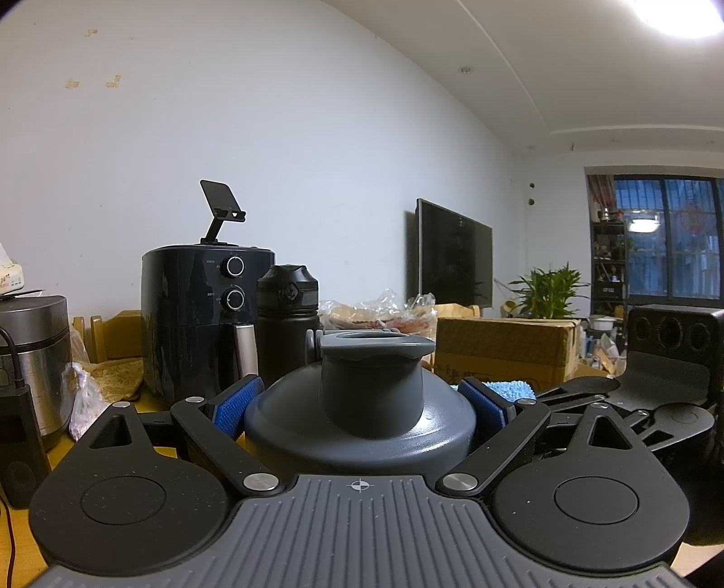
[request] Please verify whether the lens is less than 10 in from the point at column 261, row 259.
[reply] no
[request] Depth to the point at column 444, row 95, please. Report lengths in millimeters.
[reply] 1905 mm
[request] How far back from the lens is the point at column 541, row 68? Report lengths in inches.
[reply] 60.3 in
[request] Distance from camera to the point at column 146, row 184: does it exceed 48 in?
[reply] no
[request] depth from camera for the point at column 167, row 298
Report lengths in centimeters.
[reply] 49.2 cm
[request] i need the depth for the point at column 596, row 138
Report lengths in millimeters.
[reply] 2289 mm
